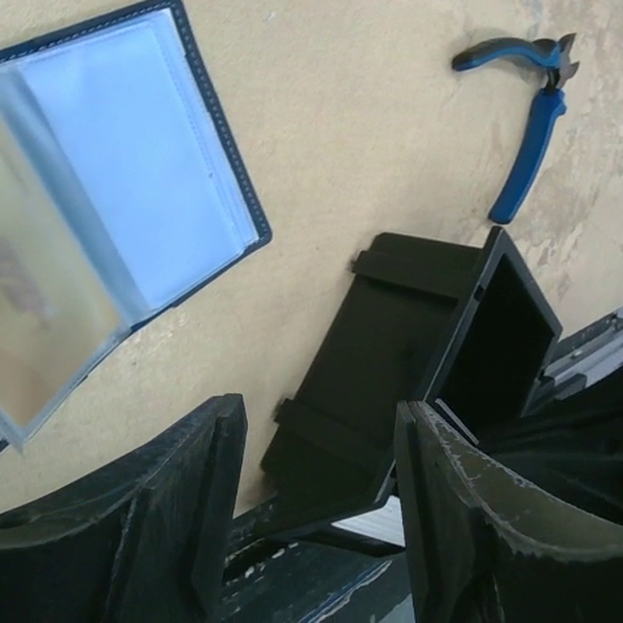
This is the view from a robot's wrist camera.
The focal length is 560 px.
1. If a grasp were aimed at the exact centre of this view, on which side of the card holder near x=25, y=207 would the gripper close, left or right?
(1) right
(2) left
1
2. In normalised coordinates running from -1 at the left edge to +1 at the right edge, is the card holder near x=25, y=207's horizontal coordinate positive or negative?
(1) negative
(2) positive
1
